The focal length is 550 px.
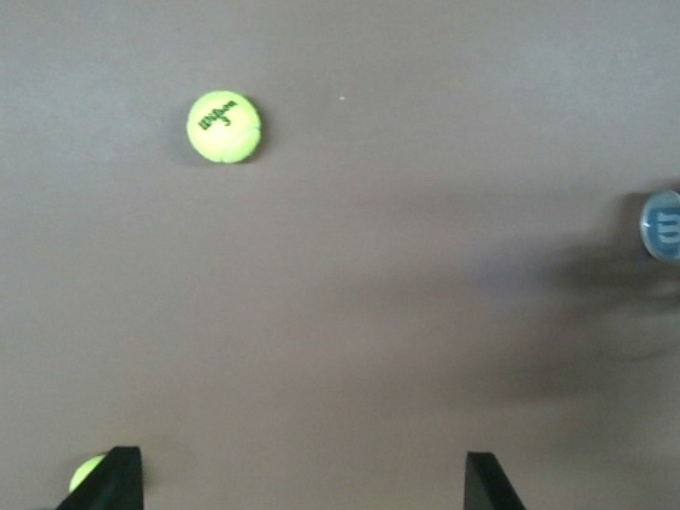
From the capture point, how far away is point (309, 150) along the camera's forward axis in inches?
22.88

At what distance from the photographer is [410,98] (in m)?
0.579

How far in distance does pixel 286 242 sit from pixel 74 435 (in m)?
0.334

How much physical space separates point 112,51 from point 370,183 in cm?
29.0

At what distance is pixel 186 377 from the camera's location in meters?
0.619

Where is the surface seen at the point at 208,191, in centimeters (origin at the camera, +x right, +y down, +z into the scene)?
(-13.8, -6.6, 58.1)

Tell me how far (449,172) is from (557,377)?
0.928 ft

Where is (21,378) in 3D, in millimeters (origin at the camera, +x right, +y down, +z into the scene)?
(-356, 139, 604)

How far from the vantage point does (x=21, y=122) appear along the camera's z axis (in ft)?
1.815

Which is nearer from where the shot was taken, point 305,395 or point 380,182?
point 380,182

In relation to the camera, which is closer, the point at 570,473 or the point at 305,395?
the point at 305,395

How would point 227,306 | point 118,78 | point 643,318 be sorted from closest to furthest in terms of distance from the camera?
point 118,78 < point 227,306 < point 643,318

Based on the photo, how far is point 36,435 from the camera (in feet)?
2.030

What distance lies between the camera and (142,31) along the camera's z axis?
0.546 meters

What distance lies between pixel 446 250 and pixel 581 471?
343 mm

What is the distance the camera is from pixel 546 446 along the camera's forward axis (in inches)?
26.44

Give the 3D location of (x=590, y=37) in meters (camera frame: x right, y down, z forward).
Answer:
(0.262, -0.228, 0.581)

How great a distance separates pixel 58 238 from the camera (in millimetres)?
578

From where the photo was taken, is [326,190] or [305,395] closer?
[326,190]

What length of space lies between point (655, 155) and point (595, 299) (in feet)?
0.569

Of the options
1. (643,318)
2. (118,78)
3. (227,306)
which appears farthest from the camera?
(643,318)

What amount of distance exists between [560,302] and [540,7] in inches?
12.61

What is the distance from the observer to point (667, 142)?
0.610m
